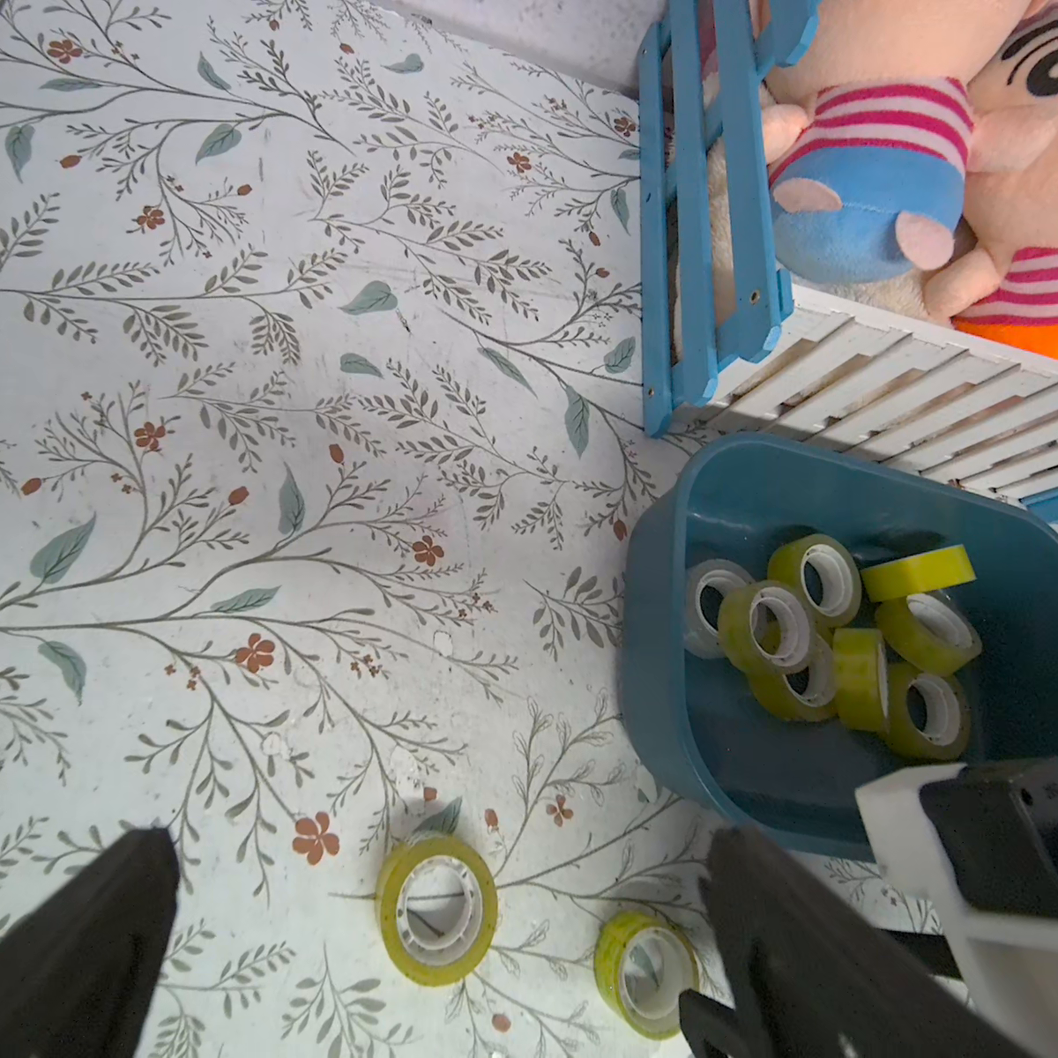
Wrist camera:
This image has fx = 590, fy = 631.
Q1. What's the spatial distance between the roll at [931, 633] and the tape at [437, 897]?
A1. 0.297 meters or so.

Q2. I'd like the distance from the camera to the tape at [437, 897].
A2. Maybe 0.249 meters.

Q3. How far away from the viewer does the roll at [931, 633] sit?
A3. Somewhere near 0.328 meters.

